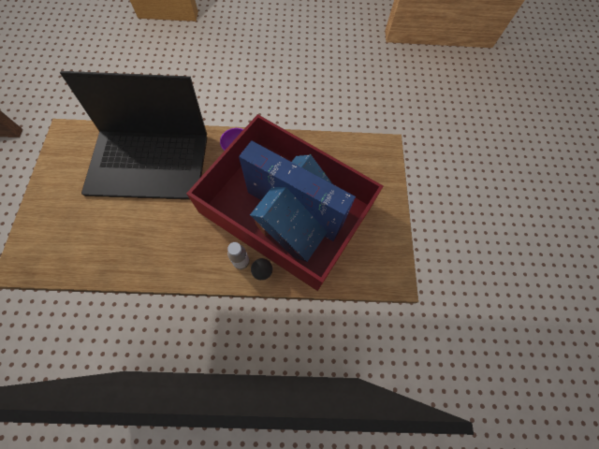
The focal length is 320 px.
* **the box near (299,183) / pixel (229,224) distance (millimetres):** 210
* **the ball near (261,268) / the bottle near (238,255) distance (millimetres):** 74
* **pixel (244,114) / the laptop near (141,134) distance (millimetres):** 1212
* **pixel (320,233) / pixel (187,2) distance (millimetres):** 2291
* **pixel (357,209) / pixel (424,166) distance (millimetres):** 1280
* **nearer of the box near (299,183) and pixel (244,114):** box near (299,183)
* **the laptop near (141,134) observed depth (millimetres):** 993
